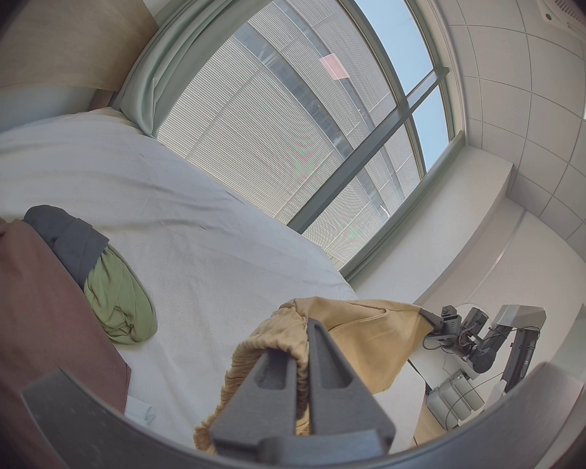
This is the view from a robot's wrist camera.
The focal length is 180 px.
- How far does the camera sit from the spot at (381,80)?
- Measured from the camera, the spot at (381,80) is 113 cm away.
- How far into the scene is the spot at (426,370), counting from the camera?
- The range from the camera to the spot at (426,370) is 158 cm.
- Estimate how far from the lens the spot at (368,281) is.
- In this image, the depth of the spot at (368,281) is roughly 202 cm.
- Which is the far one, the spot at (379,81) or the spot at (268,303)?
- Of the spot at (379,81) and the spot at (268,303), the one farther from the camera is the spot at (379,81).
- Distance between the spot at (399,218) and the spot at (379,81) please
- The distance separating the spot at (399,218) and the spot at (379,81) is roughly 148 cm.
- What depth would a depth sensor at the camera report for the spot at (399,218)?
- The spot at (399,218) is at a depth of 189 cm.
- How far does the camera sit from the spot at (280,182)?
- Measured from the camera, the spot at (280,182) is 135 cm away.
